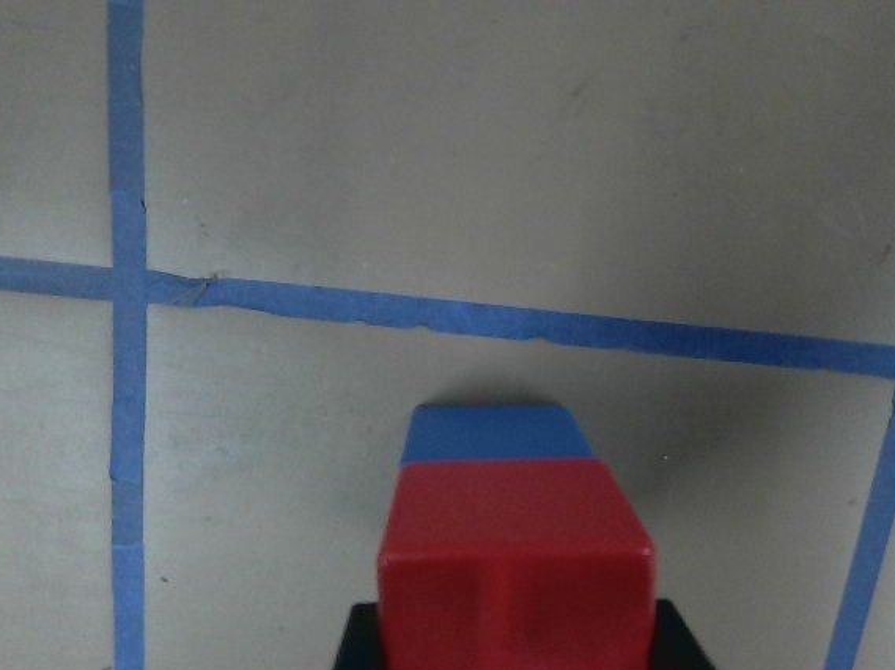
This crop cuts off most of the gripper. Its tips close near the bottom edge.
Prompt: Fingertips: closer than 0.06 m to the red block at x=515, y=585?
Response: yes

